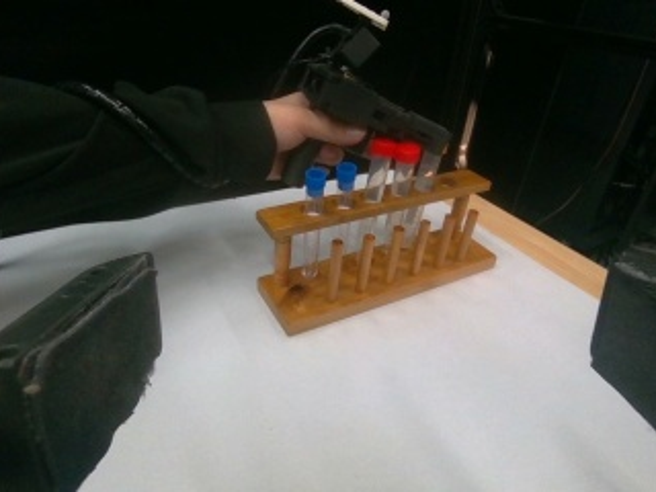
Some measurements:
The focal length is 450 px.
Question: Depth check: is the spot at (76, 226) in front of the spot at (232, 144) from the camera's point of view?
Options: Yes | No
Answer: No

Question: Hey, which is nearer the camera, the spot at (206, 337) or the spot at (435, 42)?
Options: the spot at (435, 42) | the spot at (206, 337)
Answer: the spot at (206, 337)

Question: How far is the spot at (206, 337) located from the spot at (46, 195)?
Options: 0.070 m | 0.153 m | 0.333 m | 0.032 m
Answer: 0.153 m

